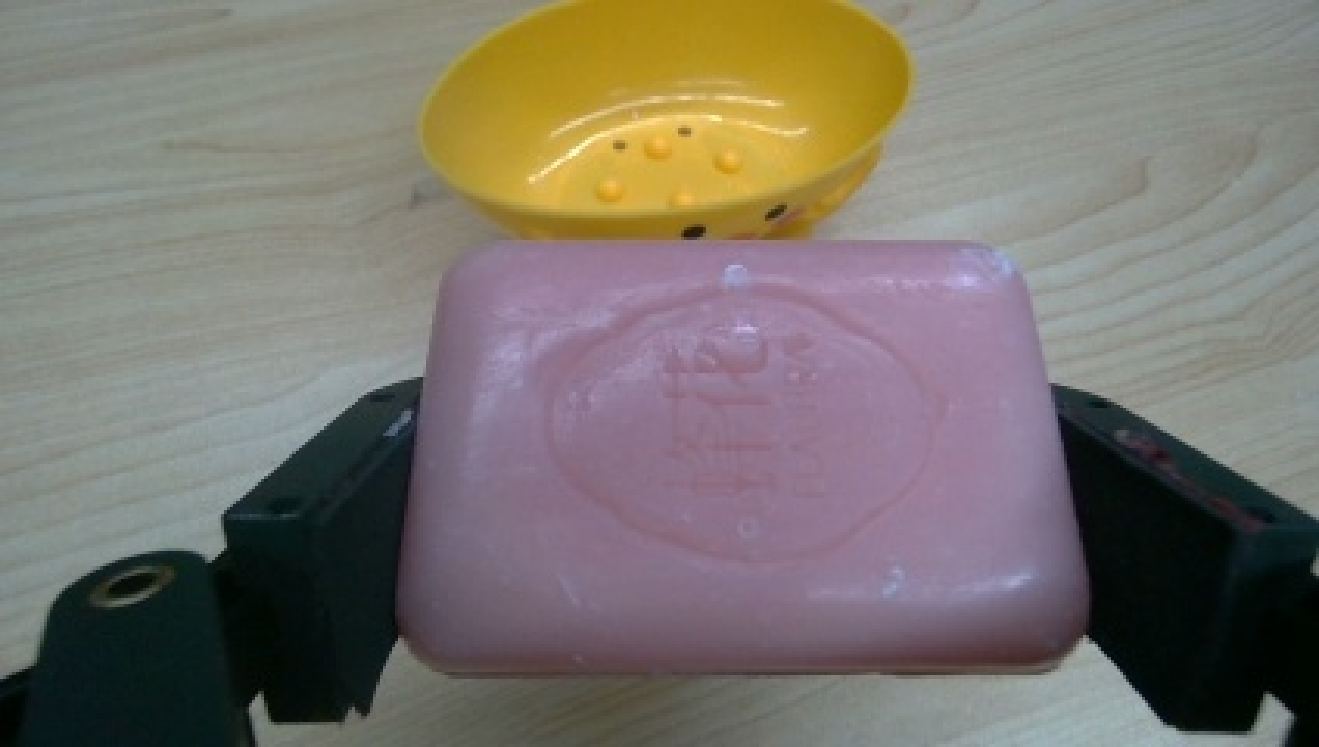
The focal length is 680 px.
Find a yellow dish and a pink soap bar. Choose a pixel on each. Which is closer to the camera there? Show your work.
Yellow dish: at (639, 116), depth ≈ 20.6 cm
Pink soap bar: at (738, 471), depth ≈ 7.5 cm
Depths: 7.5 < 20.6
Closer to the camera: pink soap bar
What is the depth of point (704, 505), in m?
0.074
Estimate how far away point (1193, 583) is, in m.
0.065
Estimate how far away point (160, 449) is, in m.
0.174
